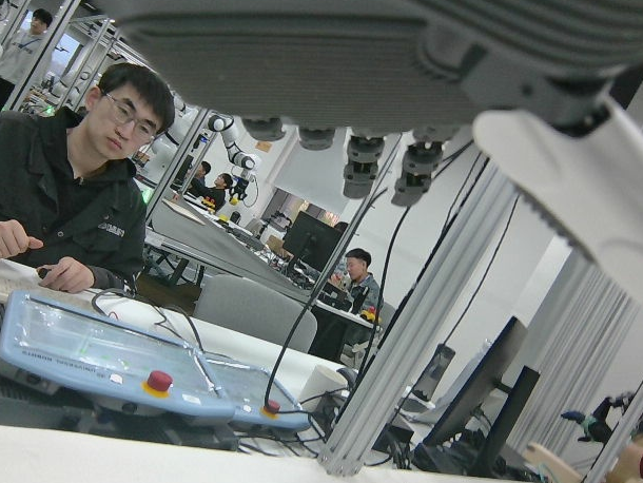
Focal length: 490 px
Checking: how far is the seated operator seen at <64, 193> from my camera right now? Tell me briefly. Approximately 120.0 centimetres.
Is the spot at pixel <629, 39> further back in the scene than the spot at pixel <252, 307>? No
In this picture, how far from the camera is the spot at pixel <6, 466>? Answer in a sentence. It's about 38.7 centimetres away.
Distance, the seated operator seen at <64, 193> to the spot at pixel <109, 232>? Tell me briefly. Close to 14.2 centimetres.
